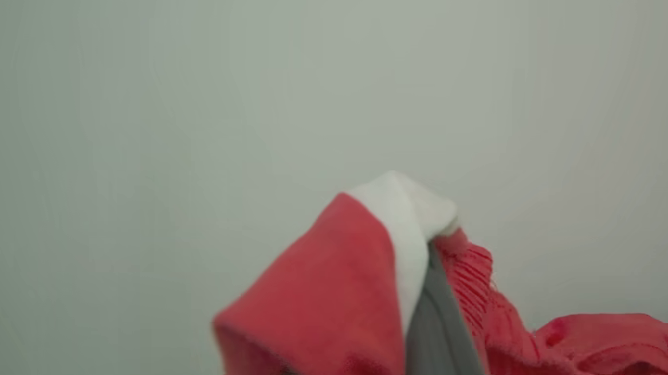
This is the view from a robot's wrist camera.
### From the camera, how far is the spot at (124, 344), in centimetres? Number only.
75.5

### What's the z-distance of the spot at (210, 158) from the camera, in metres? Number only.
0.641

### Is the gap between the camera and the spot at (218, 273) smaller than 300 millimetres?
no

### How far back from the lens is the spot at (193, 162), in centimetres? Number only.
64.9

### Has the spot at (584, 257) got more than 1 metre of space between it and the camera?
no

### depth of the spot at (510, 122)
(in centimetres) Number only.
51.8

